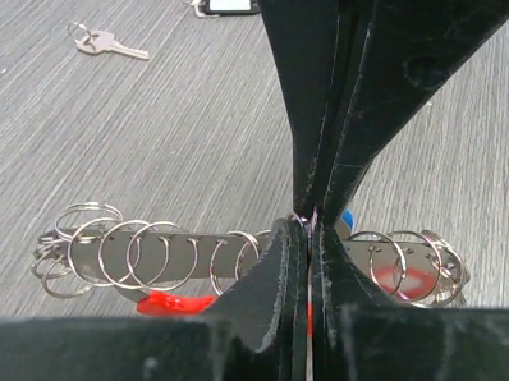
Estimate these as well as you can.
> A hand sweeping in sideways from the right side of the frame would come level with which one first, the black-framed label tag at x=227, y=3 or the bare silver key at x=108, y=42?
the black-framed label tag
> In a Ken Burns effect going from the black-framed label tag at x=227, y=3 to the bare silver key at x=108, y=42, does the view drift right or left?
left
